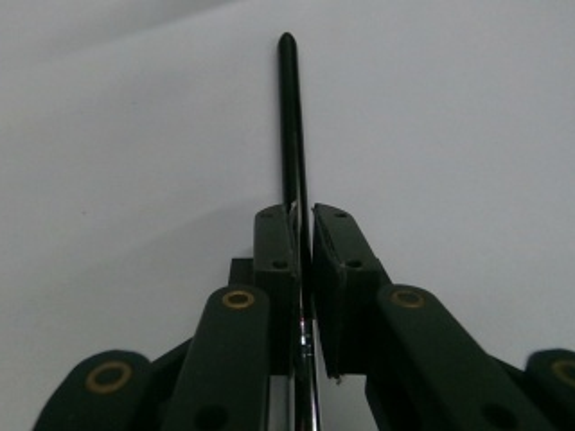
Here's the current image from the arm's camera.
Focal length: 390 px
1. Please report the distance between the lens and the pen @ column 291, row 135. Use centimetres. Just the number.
13.0
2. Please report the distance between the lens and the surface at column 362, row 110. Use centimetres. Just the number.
14.0
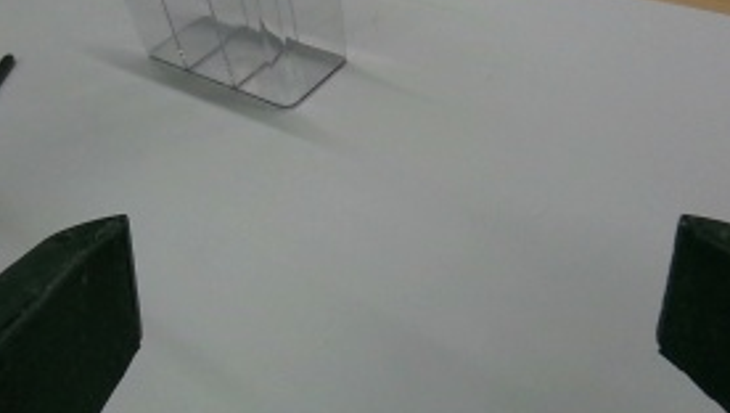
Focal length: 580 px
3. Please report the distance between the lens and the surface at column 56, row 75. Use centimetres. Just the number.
36.8
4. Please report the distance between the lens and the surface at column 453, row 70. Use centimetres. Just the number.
33.4
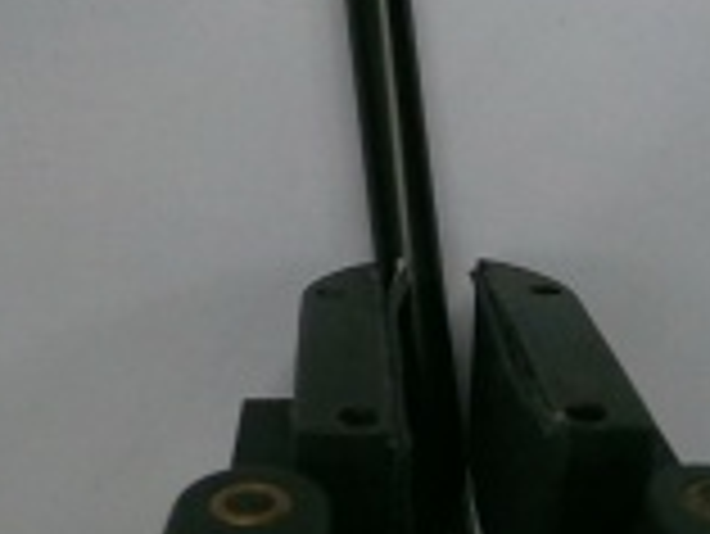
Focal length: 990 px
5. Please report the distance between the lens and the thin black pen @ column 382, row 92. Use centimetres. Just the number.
11.4
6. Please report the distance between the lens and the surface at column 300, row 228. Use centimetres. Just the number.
11.3
